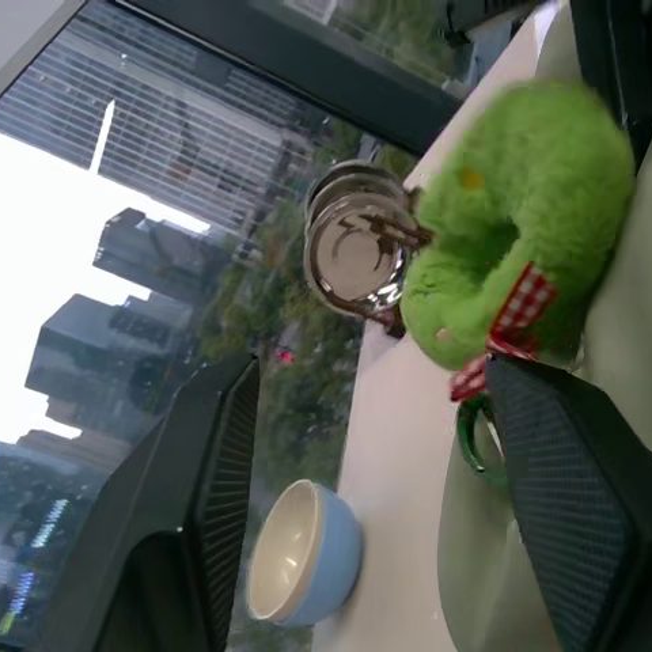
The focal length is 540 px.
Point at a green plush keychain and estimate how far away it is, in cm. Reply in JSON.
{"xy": [535, 186], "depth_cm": 9.1}
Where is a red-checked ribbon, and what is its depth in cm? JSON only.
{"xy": [533, 292], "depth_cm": 9.6}
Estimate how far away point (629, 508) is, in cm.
6.1
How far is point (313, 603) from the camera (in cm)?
45.4
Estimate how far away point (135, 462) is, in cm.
6.9
